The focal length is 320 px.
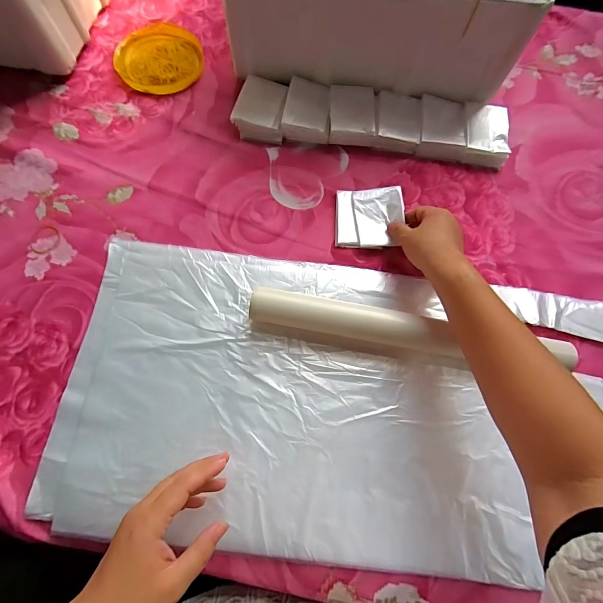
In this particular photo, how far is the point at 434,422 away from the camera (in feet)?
1.191

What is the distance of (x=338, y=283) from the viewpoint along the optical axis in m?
0.407

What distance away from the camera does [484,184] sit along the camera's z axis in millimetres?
465

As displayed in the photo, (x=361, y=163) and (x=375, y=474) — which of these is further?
(x=361, y=163)

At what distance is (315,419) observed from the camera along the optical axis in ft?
1.181

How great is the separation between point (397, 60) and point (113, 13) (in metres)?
0.479

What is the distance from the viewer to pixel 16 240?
41.3cm

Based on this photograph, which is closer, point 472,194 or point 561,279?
point 561,279

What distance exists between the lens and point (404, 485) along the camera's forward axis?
1.121 feet

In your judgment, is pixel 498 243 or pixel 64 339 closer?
pixel 64 339

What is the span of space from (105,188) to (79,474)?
1.171 ft

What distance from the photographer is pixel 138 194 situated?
447 millimetres

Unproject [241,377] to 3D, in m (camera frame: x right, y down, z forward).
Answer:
(-0.069, 0.087, 0.372)

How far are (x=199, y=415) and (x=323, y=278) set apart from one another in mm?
214

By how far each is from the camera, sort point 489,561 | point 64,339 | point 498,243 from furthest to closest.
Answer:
1. point 498,243
2. point 64,339
3. point 489,561

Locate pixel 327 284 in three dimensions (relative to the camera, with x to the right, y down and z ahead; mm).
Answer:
(32, -21, 405)

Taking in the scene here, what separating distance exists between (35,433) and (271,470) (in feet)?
0.852

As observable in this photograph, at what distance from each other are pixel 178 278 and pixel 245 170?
0.602 feet

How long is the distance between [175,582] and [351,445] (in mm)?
192

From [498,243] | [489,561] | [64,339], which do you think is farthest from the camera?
[498,243]

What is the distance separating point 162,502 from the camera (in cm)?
25.5

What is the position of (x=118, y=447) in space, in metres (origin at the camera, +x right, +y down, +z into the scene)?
(-0.195, 0.155, 0.345)

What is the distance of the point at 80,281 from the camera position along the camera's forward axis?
0.408m
